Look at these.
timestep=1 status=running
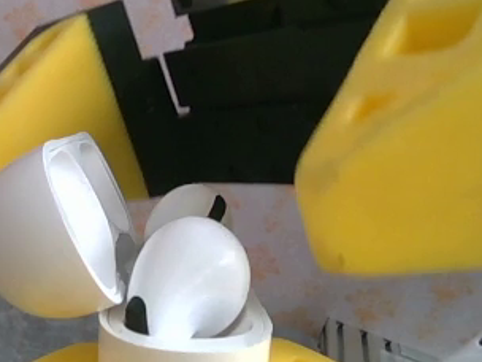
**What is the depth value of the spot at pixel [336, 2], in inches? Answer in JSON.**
{"answer_in": 5.8}

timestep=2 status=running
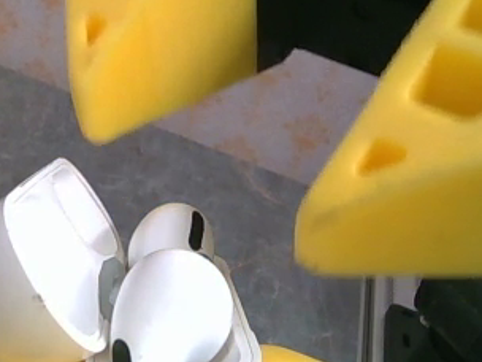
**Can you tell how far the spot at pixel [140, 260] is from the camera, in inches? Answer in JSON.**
{"answer_in": 3.1}

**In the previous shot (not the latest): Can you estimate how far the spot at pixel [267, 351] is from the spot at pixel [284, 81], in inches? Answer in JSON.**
{"answer_in": 4.2}

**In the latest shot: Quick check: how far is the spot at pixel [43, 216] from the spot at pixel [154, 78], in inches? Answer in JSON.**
{"answer_in": 2.2}

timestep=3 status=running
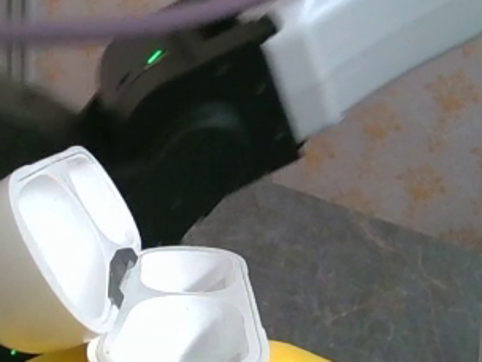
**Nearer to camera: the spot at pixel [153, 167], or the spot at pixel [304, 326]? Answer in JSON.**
{"answer": "spot at pixel [153, 167]"}

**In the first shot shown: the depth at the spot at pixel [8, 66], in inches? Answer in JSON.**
{"answer_in": 6.5}

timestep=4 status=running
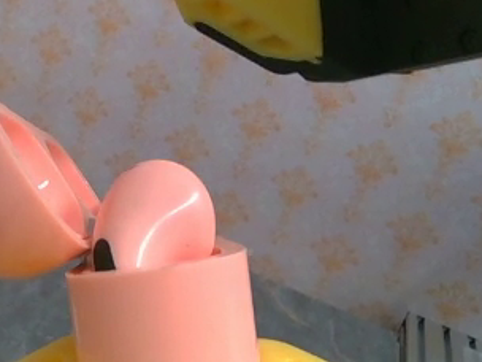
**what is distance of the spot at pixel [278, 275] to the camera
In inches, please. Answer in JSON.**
{"answer_in": 31.5}

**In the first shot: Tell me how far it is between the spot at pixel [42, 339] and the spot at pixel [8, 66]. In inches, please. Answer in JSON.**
{"answer_in": 17.8}

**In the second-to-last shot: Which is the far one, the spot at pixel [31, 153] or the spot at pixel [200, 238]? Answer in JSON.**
{"answer": "spot at pixel [200, 238]"}

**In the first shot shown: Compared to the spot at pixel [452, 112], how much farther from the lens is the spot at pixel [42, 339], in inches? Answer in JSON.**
{"answer_in": 19.3}

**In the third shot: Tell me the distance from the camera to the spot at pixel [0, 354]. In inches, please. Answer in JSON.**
{"answer_in": 9.5}

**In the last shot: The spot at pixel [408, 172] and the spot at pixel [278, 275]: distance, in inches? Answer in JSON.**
{"answer_in": 8.1}

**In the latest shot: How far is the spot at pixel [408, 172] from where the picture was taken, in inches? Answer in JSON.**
{"answer_in": 28.4}

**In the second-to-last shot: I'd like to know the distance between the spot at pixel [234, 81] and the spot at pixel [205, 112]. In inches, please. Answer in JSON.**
{"answer_in": 0.6}

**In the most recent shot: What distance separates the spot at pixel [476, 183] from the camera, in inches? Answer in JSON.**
{"answer_in": 27.9}

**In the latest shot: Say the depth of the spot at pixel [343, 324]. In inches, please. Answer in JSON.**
{"answer_in": 27.8}

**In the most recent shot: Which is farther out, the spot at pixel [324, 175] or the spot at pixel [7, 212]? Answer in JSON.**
{"answer": "spot at pixel [324, 175]"}

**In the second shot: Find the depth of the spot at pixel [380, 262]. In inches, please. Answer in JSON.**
{"answer_in": 3.8}

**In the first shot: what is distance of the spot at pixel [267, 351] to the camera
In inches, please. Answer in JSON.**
{"answer_in": 2.9}

